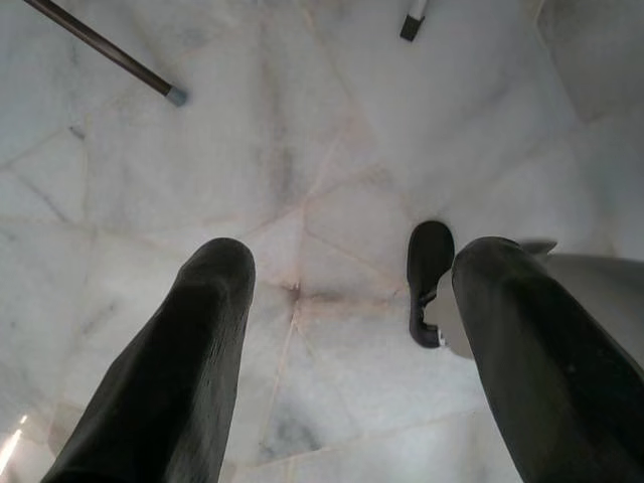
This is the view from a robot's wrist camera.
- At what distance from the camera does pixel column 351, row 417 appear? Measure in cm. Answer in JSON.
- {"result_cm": 64}
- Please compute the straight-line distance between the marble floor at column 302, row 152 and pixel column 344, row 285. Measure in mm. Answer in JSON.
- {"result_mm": 214}
